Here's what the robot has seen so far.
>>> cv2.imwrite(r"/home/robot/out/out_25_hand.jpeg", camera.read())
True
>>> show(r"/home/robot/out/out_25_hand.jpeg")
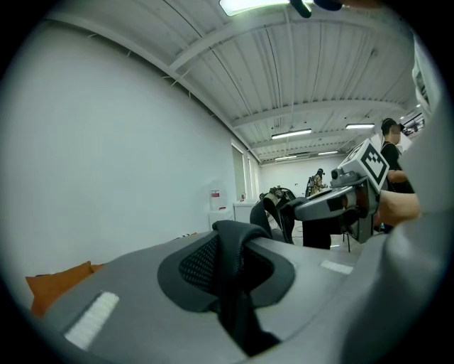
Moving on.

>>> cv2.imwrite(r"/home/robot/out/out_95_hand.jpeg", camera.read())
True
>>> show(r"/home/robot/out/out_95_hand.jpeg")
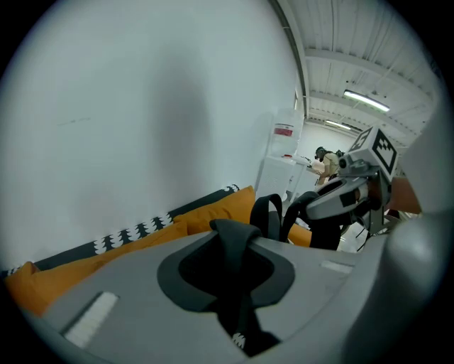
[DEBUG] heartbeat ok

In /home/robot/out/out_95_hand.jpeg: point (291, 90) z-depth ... 4 ft
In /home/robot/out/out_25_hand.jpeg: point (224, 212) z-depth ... 5 ft
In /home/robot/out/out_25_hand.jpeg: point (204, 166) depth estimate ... 6 ft
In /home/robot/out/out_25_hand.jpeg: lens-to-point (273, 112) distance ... 7 ft
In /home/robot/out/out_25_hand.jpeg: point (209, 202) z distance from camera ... 6 ft
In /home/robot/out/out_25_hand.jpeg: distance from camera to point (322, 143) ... 13 ft
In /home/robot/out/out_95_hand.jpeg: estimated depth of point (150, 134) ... 1 ft
